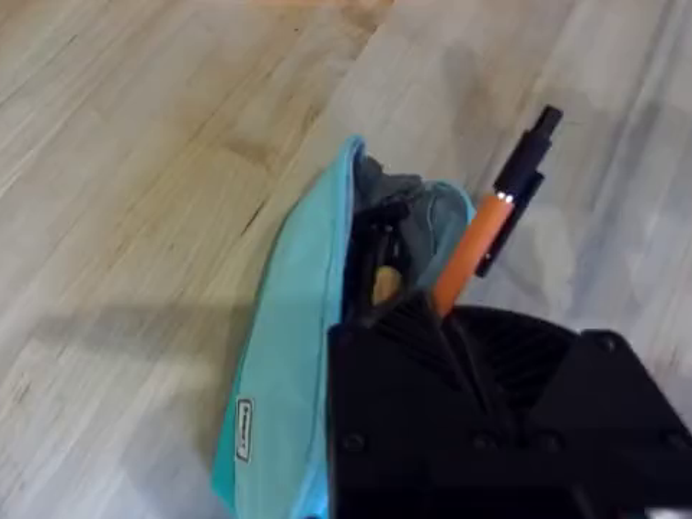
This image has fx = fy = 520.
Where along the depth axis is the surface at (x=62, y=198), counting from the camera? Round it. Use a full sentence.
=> In this image, the depth of the surface at (x=62, y=198) is roughly 33 centimetres.
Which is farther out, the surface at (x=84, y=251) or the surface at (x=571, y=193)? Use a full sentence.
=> Checking the surface at (x=84, y=251) against the surface at (x=571, y=193), the farther from the camera turns out to be the surface at (x=571, y=193).
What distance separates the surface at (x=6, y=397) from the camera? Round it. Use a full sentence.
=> In this image, the depth of the surface at (x=6, y=397) is roughly 29 centimetres.
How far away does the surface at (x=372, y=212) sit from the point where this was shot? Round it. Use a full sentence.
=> Measured from the camera, the surface at (x=372, y=212) is 36 centimetres away.
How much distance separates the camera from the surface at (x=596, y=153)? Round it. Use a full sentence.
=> Looking through the camera, the surface at (x=596, y=153) is about 46 centimetres away.
